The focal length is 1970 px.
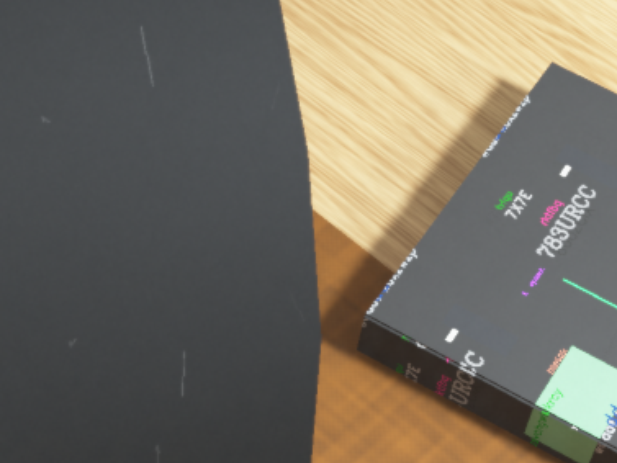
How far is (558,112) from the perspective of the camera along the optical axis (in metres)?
0.763

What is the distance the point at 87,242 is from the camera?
216mm

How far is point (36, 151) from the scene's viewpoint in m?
0.214

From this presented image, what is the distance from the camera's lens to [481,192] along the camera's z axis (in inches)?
28.84

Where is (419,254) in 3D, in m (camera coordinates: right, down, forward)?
(0.040, 0.008, 0.710)

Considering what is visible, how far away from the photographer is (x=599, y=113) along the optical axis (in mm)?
765

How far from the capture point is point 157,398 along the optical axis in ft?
0.736

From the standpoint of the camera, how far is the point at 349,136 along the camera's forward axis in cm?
77.2

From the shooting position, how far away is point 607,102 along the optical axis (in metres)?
0.770

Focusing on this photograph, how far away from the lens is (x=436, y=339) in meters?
0.687
